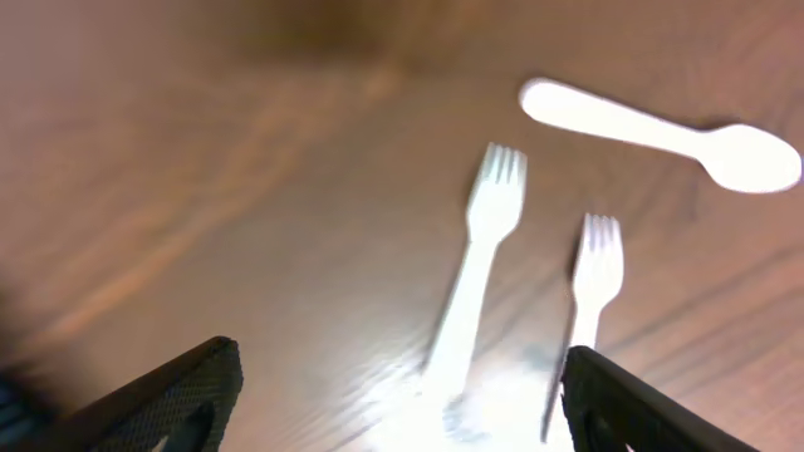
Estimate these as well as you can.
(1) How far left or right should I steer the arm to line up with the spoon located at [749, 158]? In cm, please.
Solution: right: 20.8 cm
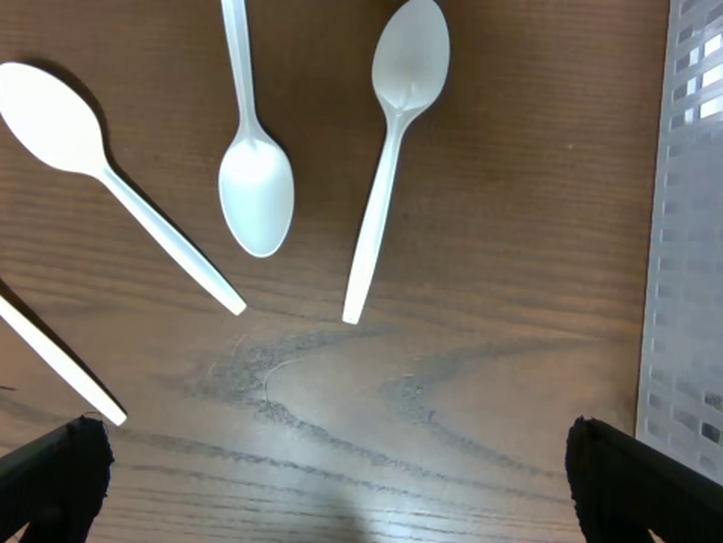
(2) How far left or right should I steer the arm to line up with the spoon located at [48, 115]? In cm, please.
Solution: left: 14.3 cm
